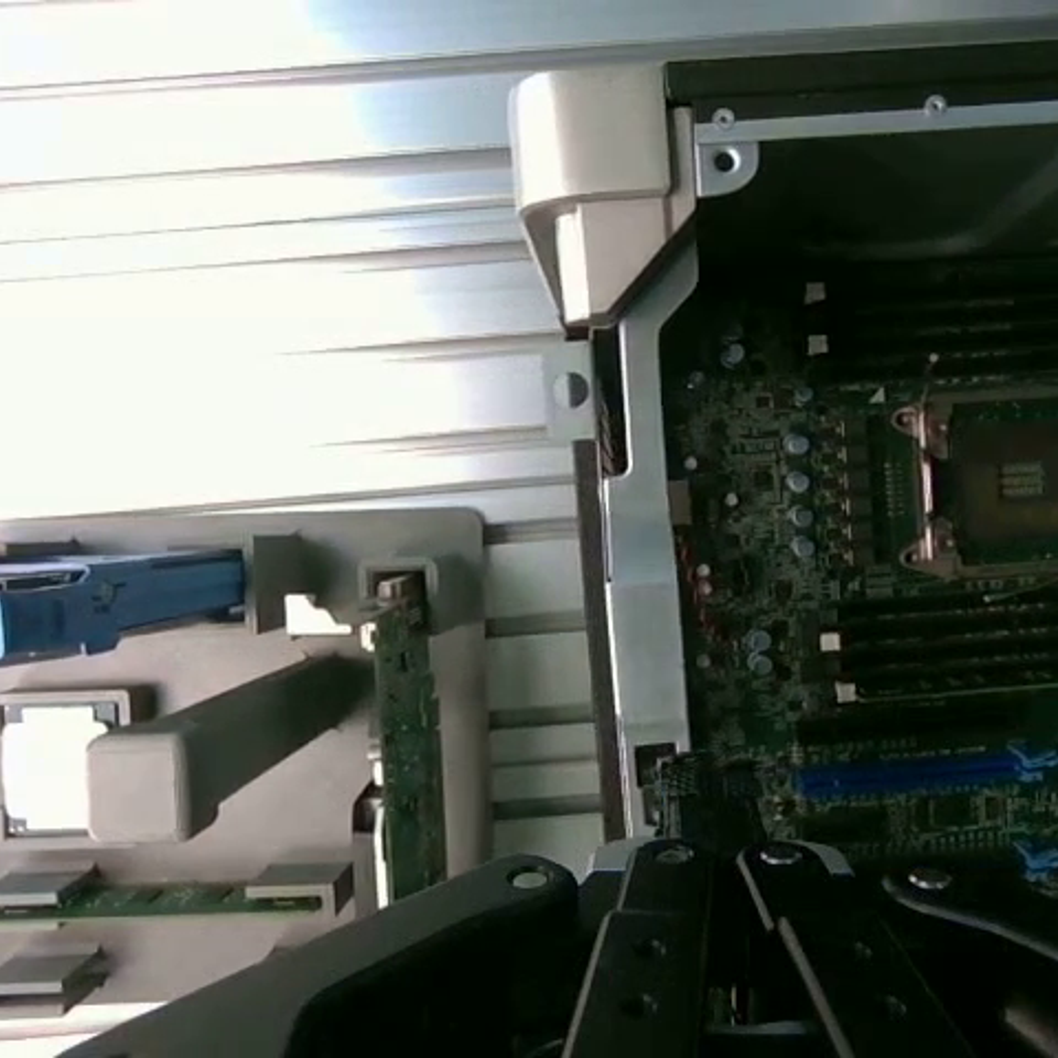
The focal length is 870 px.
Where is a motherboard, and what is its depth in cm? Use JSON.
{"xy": [1017, 516], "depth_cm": 35.1}
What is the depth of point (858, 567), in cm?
35.2
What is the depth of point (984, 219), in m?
0.31
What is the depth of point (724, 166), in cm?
20.3
